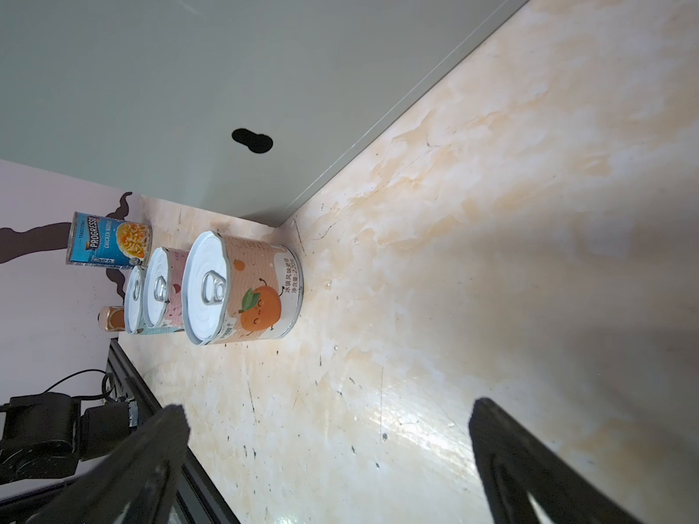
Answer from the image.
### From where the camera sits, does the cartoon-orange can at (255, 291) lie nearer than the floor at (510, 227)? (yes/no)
no

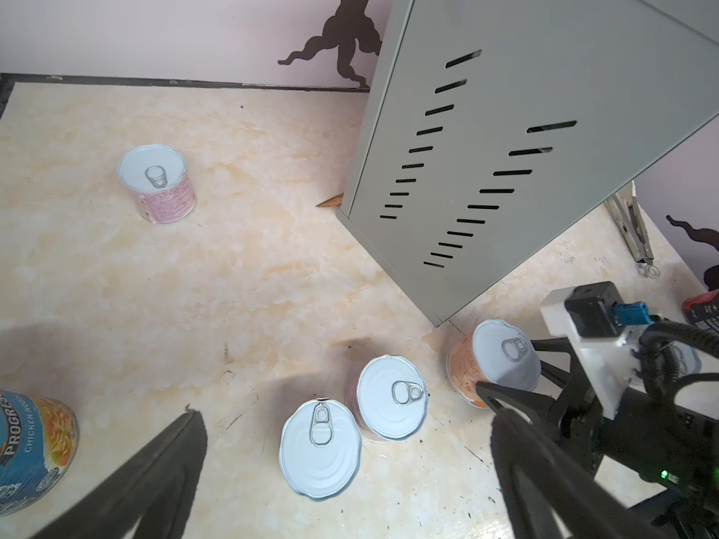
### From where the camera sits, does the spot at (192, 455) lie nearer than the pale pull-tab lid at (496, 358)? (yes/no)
yes

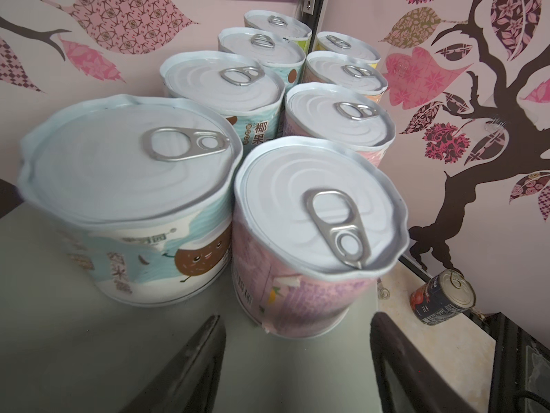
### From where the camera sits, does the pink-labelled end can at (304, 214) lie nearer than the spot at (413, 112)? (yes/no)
yes

